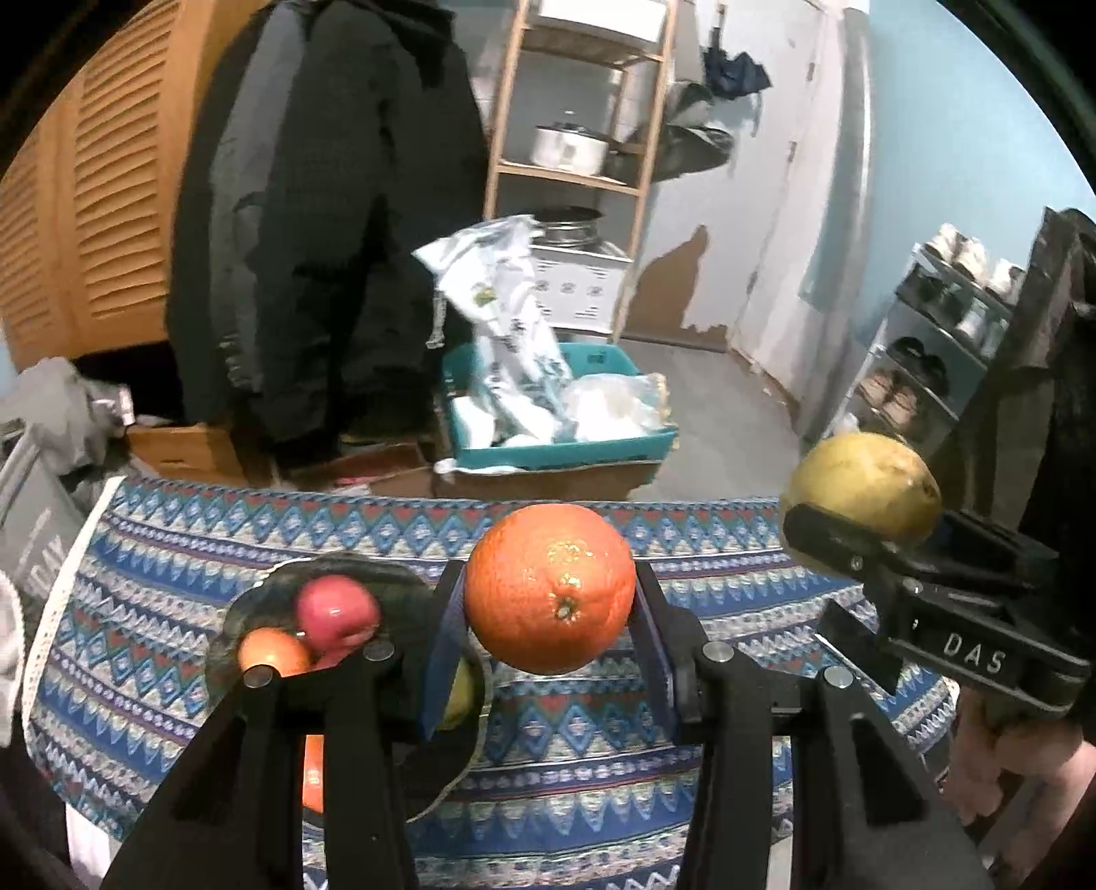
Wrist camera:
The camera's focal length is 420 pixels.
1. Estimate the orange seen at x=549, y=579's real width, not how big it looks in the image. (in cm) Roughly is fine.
4
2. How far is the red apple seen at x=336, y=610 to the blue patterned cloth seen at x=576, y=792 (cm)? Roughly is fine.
23
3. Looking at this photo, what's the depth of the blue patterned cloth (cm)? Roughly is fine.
24
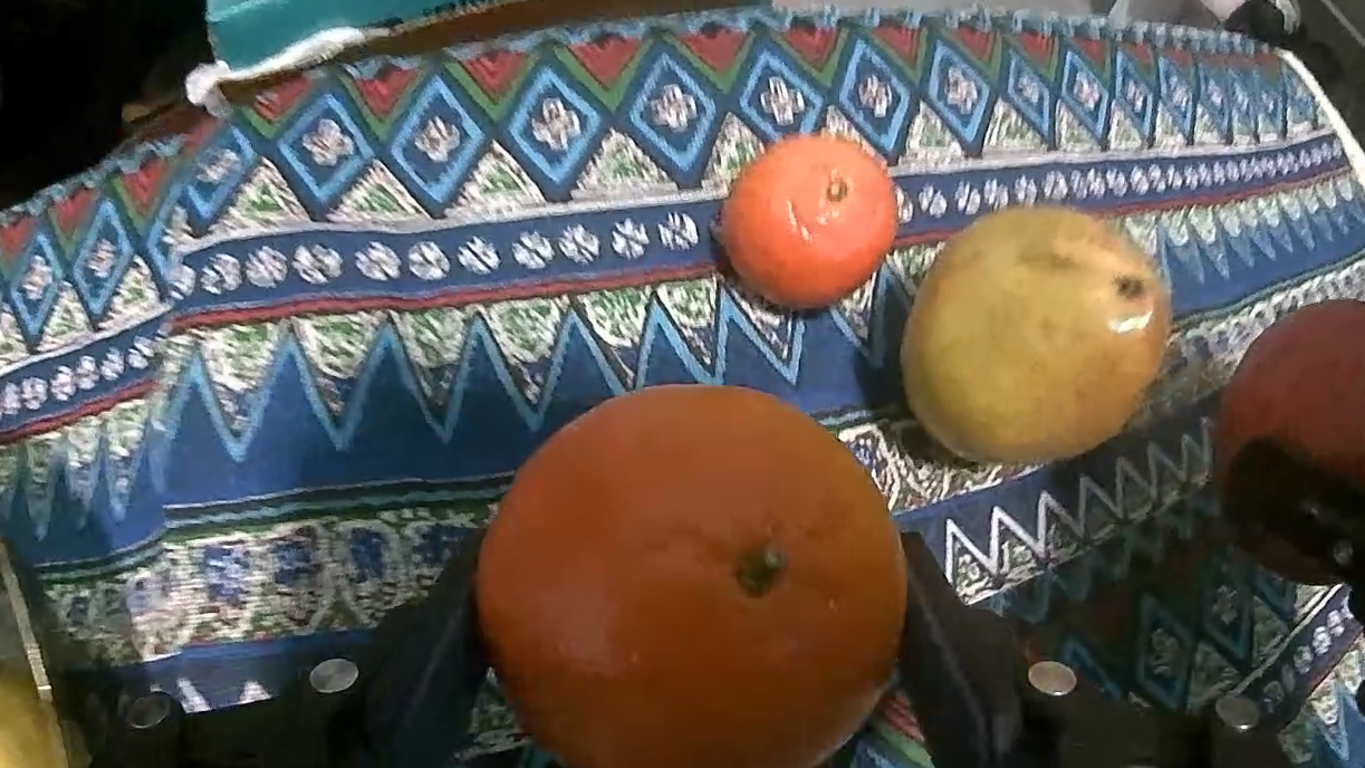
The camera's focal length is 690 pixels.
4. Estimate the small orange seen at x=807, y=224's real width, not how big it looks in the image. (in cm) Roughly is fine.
5
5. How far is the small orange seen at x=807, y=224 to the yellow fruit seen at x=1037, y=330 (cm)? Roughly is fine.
6
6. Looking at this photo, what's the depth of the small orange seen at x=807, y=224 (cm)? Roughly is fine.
16
